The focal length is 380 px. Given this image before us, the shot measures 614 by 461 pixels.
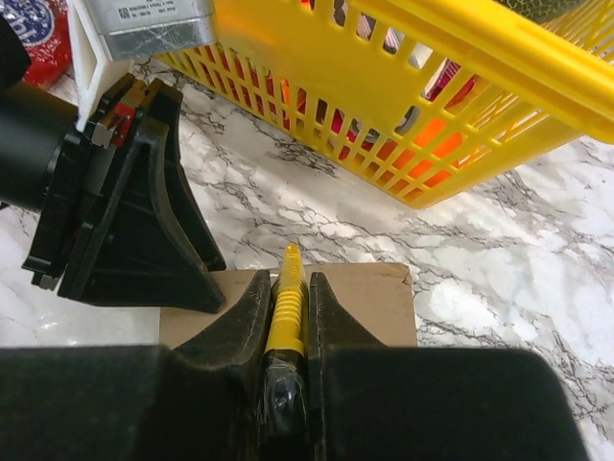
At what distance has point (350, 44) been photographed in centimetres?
20.4

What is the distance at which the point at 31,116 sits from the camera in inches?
6.34

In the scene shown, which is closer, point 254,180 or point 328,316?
point 328,316

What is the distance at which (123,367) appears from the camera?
0.034 m

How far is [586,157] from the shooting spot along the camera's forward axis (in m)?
0.406

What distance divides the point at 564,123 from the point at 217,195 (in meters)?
0.284

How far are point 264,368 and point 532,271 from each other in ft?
1.195

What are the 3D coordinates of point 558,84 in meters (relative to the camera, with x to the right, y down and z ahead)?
(0.095, -0.056, 0.141)

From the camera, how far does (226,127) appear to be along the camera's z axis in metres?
0.384

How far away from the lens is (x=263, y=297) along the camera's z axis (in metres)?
0.116

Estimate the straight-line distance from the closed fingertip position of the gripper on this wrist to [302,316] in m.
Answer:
0.038

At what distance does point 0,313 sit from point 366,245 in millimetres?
332

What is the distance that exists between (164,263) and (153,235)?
19 millimetres

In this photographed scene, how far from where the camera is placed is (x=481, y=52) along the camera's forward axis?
149 mm

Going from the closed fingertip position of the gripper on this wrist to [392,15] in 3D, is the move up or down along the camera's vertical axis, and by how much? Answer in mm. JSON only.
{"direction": "up", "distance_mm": 110}

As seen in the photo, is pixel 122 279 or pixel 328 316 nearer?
pixel 328 316

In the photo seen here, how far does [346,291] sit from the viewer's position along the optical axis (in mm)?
245

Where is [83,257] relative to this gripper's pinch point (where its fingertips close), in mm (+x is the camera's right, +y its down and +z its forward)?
(-100, -8, 27)

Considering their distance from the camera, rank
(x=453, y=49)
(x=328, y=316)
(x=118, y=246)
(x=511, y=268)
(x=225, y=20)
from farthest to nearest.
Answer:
(x=511, y=268)
(x=225, y=20)
(x=118, y=246)
(x=453, y=49)
(x=328, y=316)

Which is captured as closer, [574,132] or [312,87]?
[574,132]

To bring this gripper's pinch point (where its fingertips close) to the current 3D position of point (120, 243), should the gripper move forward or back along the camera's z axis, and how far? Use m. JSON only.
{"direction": "forward", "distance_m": 0.038}

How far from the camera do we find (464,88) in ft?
0.673

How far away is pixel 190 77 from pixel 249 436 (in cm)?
38.6

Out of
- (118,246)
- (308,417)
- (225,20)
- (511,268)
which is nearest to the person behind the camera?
(308,417)

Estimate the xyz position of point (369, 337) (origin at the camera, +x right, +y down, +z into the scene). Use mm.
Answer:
(13, 23, 84)

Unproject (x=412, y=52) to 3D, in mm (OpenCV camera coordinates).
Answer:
(50, -88, 183)

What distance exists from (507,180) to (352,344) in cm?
37.7
